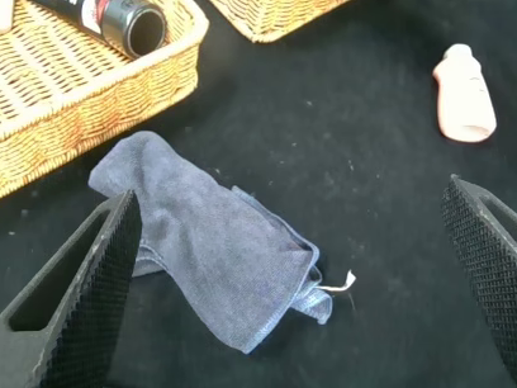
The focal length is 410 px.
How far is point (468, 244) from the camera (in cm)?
10.8
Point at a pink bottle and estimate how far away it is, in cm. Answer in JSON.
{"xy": [466, 122], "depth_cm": 39.5}
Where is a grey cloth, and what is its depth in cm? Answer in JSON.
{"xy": [238, 261], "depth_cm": 26.6}
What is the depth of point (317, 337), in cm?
30.1
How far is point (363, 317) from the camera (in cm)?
31.5
